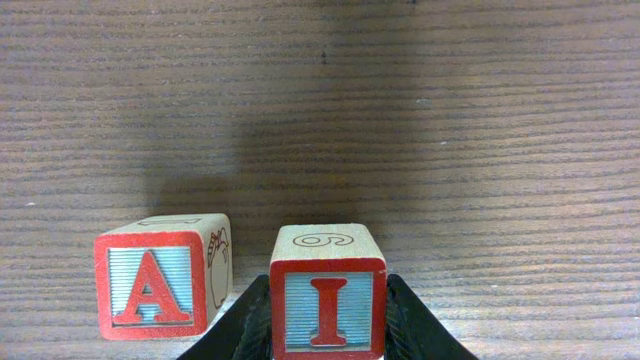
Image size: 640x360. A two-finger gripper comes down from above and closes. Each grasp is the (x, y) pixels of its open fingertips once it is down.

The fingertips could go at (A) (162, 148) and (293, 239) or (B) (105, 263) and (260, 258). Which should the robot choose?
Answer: B

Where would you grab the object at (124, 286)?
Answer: [[82, 276], [280, 233]]

